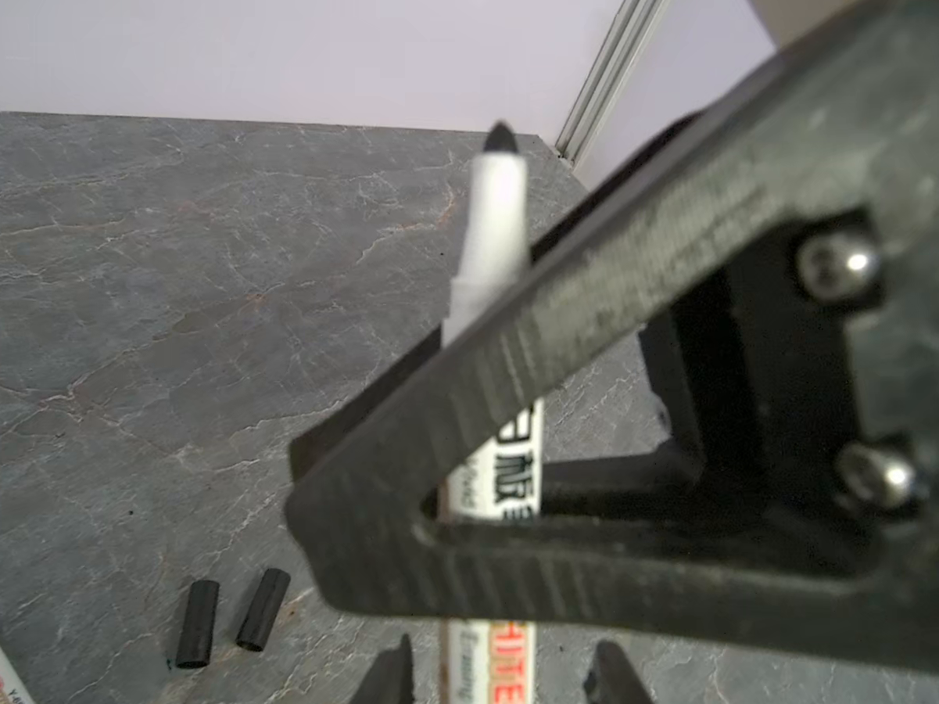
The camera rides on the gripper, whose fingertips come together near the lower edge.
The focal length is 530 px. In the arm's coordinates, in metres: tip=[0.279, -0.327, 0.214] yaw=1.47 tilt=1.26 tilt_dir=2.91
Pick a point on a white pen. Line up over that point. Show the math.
White pen: at (492, 486)
Where the gripper would land: (485, 684)
Error right in the image ~ -0.016 m
Error up in the image ~ 0.008 m
Image right, in the arm's axes = (cos(yaw), sin(yaw)) = (cos(1.47), sin(1.47)) = (0.101, 0.995)
Image up, in the arm's axes = (-sin(yaw), cos(yaw)) = (-0.995, 0.101)
Move = error right * image right + error up * image up = -0.016 * (0.101, 0.995) + 0.008 * (-0.995, 0.101) = (-0.010, -0.015) m
Target = tip + move = (0.279, -0.327) + (-0.010, -0.015) = (0.269, -0.342) m
Length of the move = sqrt((-0.010)**2 + (-0.015)**2) = 0.018 m
Already lined up (within 0.02 m)? 0.018 < 0.02, so yes
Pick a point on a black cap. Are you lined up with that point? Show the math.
Black cap: at (253, 635)
Where the gripper would land: (485, 684)
Error right in the image ~ -0.044 m
Error up in the image ~ 0.063 m
Image right, in the arm's axes = (cos(yaw), sin(yaw)) = (cos(1.47), sin(1.47)) = (0.101, 0.995)
Image up, in the arm's axes = (-sin(yaw), cos(yaw)) = (-0.995, 0.101)
Move = error right * image right + error up * image up = -0.044 * (0.101, 0.995) + 0.063 * (-0.995, 0.101) = (-0.067, -0.037) m
Target = tip + move = (0.279, -0.327) + (-0.067, -0.037) = (0.212, -0.364) m
Length of the move = sqrt((-0.067)**2 + (-0.037)**2) = 0.077 m
Lined up (within 0.02 m)? 0.077 >= 0.02, so no
